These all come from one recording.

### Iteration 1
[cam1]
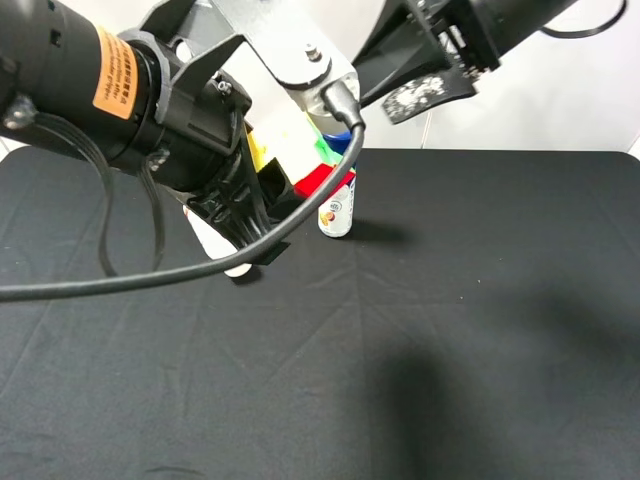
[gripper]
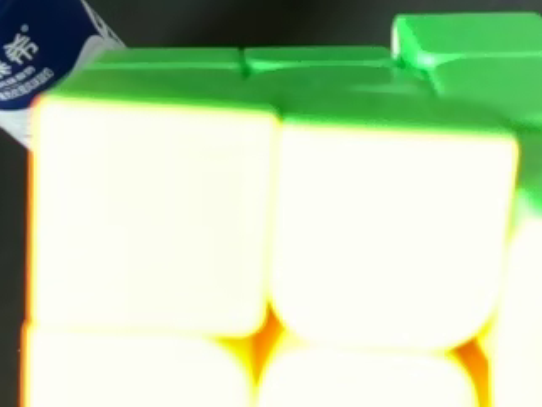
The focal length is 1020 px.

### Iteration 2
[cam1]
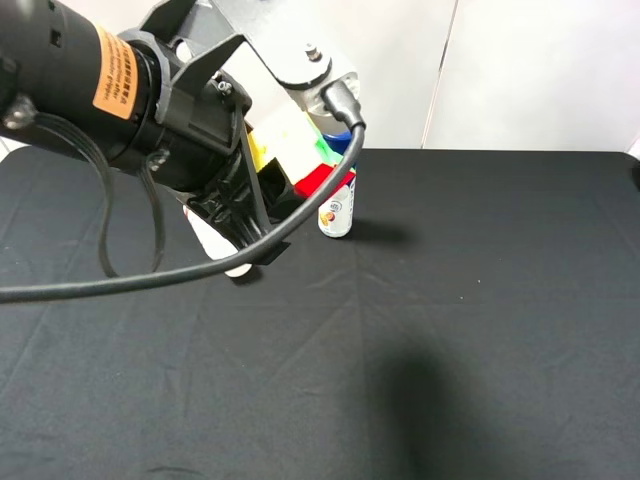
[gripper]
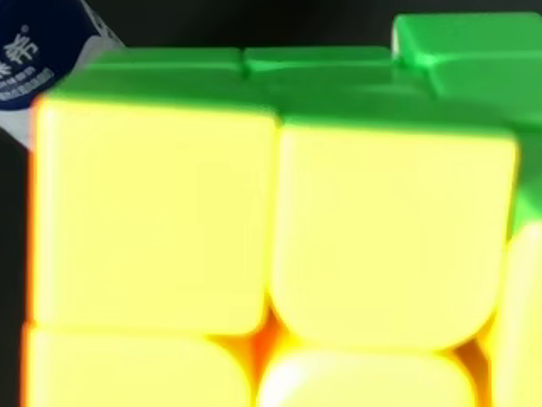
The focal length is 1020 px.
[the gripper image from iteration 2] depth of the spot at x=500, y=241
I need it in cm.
8.1 cm.

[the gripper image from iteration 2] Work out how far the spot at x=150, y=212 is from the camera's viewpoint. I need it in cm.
8.0 cm.

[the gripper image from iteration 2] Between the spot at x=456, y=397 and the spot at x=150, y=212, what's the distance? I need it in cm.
3.0 cm.

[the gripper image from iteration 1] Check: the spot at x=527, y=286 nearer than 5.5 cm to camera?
No.

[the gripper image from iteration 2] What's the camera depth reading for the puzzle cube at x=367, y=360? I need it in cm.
8.4 cm.

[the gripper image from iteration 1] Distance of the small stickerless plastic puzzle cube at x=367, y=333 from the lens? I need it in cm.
8.3 cm.

